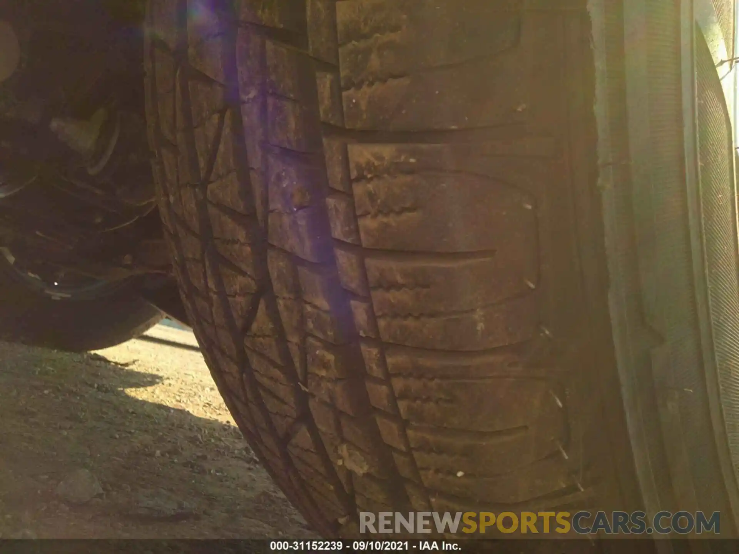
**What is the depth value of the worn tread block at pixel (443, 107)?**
274 mm

